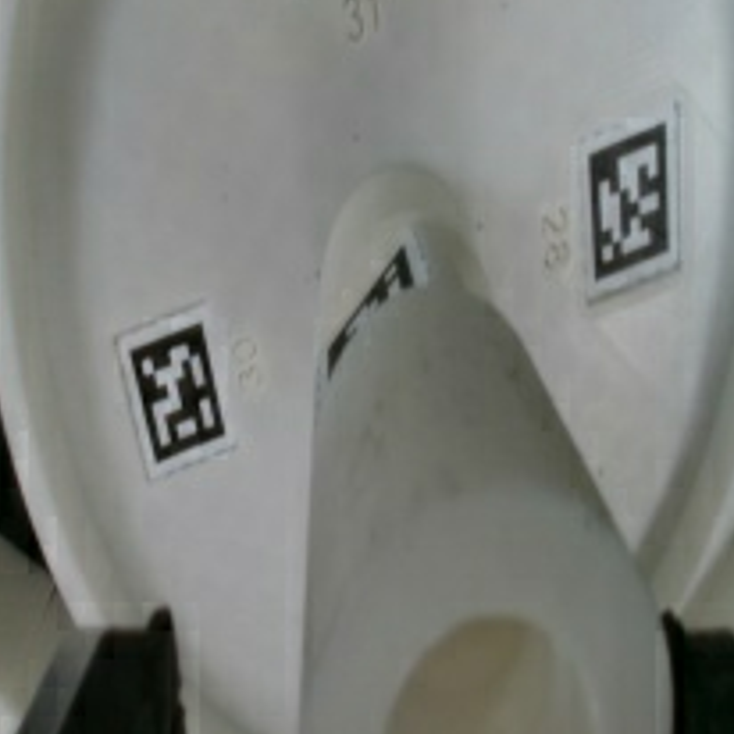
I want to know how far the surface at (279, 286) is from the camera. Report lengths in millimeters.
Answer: Roughly 150 mm from the viewpoint.
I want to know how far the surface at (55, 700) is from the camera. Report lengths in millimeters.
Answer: Roughly 69 mm from the viewpoint.
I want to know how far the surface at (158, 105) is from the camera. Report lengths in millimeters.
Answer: Roughly 138 mm from the viewpoint.
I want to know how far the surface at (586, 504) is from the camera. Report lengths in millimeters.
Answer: Roughly 60 mm from the viewpoint.
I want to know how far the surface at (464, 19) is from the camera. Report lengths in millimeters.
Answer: Roughly 136 mm from the viewpoint.
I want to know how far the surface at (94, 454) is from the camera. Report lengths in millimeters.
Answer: Roughly 156 mm from the viewpoint.
